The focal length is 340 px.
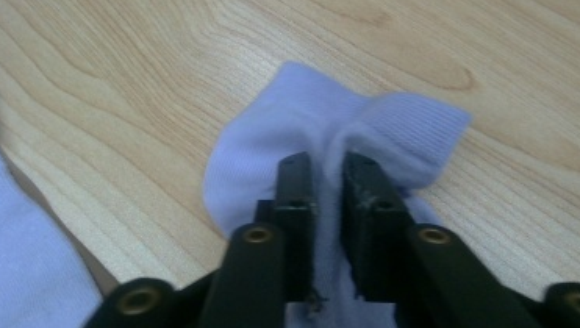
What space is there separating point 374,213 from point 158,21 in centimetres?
11.8

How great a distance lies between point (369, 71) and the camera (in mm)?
129

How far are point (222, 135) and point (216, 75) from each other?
1.13 inches

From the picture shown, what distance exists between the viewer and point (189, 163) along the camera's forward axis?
0.119 metres

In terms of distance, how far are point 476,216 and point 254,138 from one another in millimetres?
78

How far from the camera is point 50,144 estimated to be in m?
0.121

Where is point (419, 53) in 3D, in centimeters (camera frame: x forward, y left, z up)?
(13.2, -5.0, 4.3)

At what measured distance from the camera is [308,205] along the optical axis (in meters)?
0.074

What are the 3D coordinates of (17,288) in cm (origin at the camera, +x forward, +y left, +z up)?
(10.2, 8.2, -3.8)

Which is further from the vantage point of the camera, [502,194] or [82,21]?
[82,21]

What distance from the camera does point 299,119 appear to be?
0.101m

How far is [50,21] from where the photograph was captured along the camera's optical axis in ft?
0.453

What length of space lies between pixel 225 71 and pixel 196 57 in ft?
0.044

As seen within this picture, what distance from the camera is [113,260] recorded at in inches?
4.29

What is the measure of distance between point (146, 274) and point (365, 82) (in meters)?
0.101

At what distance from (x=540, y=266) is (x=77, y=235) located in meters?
0.151

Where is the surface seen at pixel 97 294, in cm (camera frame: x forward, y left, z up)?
(10.1, 5.7, -3.9)

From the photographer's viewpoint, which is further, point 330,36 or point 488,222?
point 330,36

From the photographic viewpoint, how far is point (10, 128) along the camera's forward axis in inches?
4.86

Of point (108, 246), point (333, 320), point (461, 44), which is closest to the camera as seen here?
point (333, 320)

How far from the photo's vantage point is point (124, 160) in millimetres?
119

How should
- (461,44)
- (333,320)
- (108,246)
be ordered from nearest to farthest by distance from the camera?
(333,320), (108,246), (461,44)

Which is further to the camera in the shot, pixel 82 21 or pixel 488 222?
pixel 82 21
